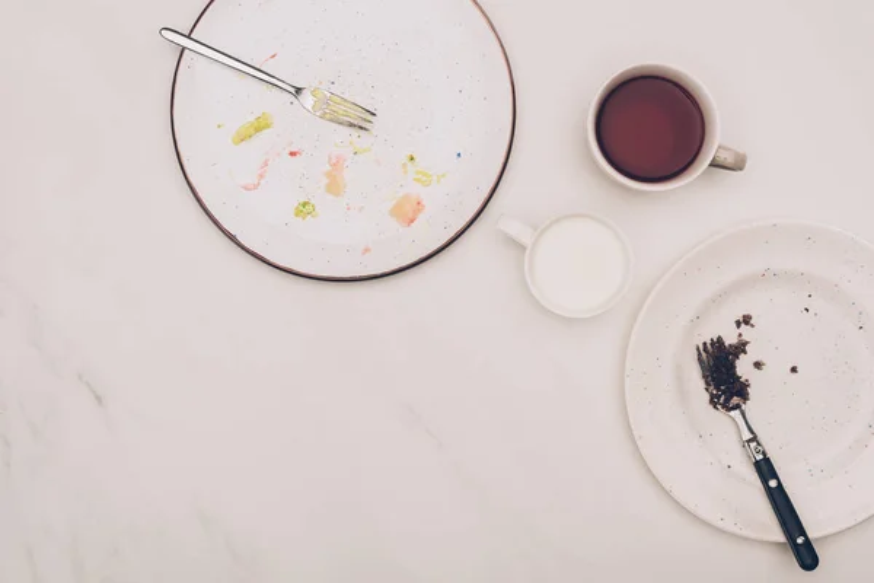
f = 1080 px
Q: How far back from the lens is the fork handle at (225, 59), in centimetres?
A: 82.2 centimetres
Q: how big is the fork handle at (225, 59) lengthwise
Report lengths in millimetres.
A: 116 millimetres
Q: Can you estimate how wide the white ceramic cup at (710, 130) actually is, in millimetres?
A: 91 millimetres
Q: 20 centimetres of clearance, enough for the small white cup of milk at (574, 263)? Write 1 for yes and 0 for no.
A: 1
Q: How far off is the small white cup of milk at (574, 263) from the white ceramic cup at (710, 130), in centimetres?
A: 14.0 centimetres
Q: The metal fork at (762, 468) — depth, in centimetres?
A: 81.3 centimetres
